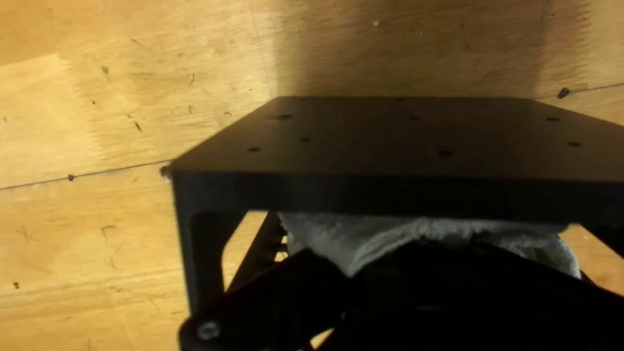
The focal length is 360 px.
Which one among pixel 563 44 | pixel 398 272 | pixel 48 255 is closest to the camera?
pixel 398 272

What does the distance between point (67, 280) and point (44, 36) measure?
0.576 ft

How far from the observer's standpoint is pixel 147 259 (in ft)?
0.849

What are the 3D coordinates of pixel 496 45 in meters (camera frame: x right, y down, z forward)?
(0.096, -0.070, 0.188)

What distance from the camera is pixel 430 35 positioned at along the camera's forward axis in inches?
7.49

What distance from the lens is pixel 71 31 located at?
0.211m

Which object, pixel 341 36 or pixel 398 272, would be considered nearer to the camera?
pixel 398 272

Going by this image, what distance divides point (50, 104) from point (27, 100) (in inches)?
0.64

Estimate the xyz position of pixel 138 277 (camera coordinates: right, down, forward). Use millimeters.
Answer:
(-130, 74, 265)

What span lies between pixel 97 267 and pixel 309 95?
0.670 ft

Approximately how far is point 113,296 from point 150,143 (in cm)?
13.0

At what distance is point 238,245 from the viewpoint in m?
0.246

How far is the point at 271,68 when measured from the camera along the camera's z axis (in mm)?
205

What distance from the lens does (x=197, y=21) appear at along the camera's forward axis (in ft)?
0.659

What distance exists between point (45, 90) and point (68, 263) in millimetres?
128

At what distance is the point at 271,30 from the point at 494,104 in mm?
126

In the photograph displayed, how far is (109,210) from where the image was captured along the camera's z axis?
24.9 cm

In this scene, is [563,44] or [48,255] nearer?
[563,44]

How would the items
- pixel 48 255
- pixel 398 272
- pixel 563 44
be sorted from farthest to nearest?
pixel 48 255, pixel 563 44, pixel 398 272

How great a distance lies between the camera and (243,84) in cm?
21.0

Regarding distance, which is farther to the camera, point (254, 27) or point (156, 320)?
point (156, 320)

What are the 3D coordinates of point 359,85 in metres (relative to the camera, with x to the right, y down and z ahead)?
(0.026, -0.052, 0.203)

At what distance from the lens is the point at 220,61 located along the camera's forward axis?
20.7 centimetres
